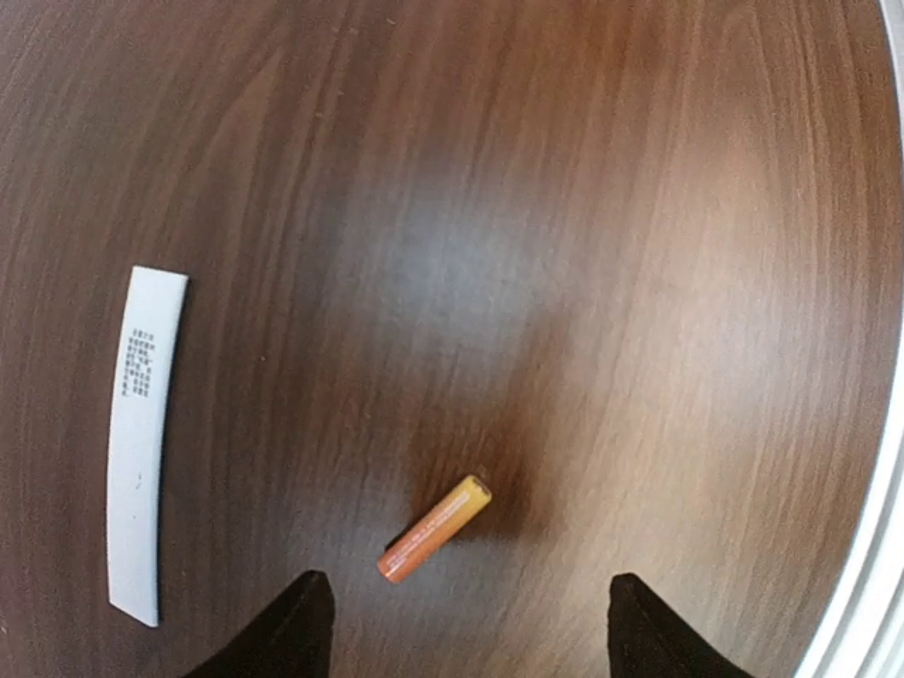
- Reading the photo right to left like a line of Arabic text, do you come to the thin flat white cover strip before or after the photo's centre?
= after
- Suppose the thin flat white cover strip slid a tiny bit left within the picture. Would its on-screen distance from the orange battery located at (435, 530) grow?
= yes
